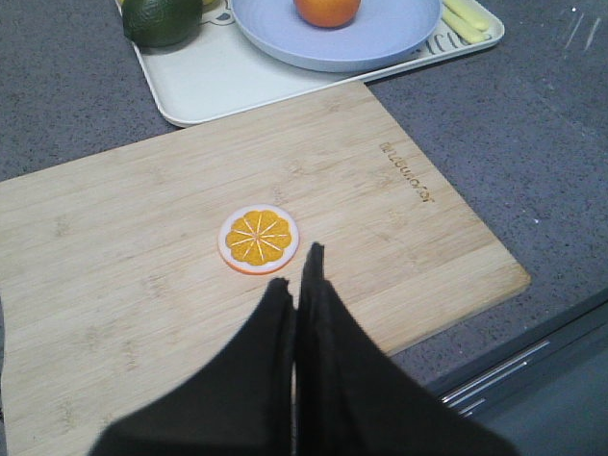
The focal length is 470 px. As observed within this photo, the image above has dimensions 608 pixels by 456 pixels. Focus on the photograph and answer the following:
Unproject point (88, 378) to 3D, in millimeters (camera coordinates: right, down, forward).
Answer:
(-124, 86, 279)

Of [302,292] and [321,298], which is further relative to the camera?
[302,292]

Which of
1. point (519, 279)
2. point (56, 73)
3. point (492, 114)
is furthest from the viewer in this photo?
point (56, 73)

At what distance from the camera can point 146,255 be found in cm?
32.7

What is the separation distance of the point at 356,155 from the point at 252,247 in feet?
0.407

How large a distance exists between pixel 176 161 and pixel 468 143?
25.1 centimetres

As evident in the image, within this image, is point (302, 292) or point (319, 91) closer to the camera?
point (302, 292)

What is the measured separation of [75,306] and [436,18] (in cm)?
43.5

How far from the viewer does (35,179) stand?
361mm

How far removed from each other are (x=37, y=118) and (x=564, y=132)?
1.535 ft

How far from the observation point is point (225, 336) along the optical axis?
29.6 centimetres

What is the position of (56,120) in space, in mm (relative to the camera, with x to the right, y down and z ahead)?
(-222, -96, 423)

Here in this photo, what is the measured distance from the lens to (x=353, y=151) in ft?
1.283

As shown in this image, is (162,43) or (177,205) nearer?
(177,205)

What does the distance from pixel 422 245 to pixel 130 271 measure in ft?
0.665

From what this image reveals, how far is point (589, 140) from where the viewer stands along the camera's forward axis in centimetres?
40.6

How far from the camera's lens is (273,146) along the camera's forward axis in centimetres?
39.2

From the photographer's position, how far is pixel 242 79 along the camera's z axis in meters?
0.461

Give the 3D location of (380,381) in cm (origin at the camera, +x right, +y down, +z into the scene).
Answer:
(1.2, 2.4, 7.5)

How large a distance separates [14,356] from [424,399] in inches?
11.39

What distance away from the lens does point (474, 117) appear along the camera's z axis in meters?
0.433

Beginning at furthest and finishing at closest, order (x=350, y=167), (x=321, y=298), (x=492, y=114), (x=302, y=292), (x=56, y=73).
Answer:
1. (x=56, y=73)
2. (x=492, y=114)
3. (x=350, y=167)
4. (x=302, y=292)
5. (x=321, y=298)

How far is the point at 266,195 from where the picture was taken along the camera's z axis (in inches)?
14.22
